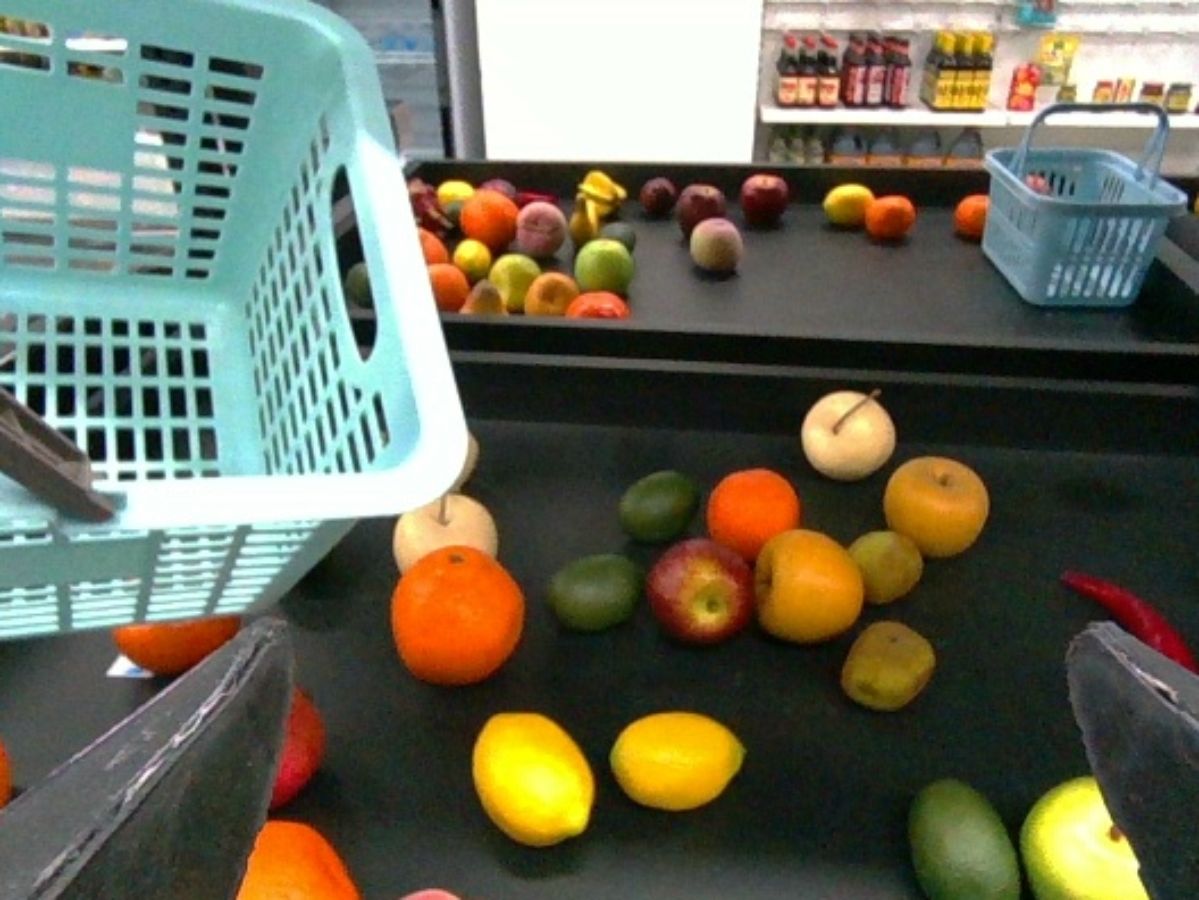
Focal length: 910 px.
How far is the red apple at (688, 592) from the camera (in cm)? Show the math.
True size ≈ 8.0 cm
Opposite edges: (646, 592), (752, 592)
Apparent size = 752 - 646 = 106 px
Depth = focal length * true size / apparent size = 910 * 8.0 / 106 = 68.7 cm
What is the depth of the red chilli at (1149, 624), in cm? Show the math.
True size ≈ 10.5 cm
Opposite edges: (1080, 573), (1195, 659)
Apparent size = sqrt((1195 - 1080)^2 + (659 - 573)^2) = 144 px
Depth = focal length * true size / apparent size = 910 * 10.5 / 144 = 66.4 cm
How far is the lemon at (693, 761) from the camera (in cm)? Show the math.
True size ≈ 8.2 cm
Opposite edges: (611, 761), (741, 761)
Apparent size = 741 - 611 = 130 px
Depth = focal length * true size / apparent size = 910 * 8.2 / 130 = 57.4 cm
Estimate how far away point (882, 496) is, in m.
0.876
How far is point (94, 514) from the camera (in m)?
0.283
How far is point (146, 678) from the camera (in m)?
0.667
